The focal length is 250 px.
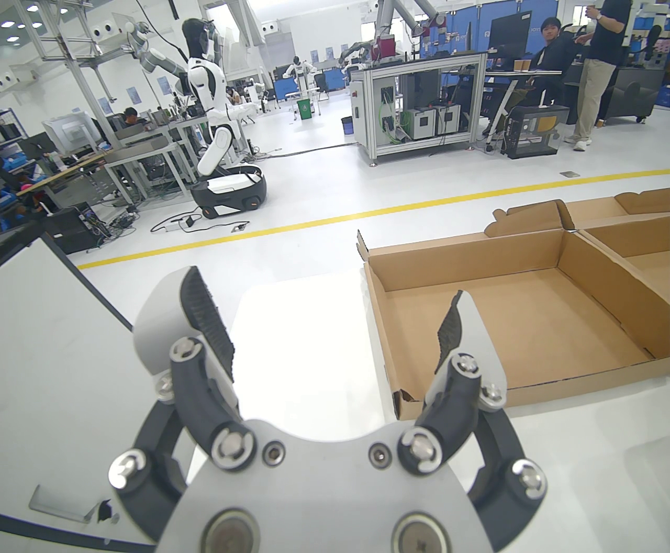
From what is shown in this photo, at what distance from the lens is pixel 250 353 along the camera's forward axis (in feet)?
1.246

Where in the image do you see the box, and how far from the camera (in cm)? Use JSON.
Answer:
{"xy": [529, 319], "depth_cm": 33.2}

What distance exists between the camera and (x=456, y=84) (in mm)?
3258

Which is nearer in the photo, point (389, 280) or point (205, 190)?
point (389, 280)

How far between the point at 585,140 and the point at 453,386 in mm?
3930

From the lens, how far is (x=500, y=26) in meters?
2.258

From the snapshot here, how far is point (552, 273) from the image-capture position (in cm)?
38.6

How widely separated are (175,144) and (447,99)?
3401mm

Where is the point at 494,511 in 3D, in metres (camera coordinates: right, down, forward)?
(0.045, 0.062, 0.061)

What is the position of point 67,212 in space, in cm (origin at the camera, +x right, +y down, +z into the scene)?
(-263.2, -68.2, 236.2)

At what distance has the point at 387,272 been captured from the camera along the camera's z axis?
1.346 feet

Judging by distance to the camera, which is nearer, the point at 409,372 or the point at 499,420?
the point at 499,420

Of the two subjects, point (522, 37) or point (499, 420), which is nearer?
point (499, 420)

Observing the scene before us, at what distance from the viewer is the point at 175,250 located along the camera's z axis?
2.229m

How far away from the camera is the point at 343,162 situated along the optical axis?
3228 mm

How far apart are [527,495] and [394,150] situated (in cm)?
327.5

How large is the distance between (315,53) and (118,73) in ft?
13.921

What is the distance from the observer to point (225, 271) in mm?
1865
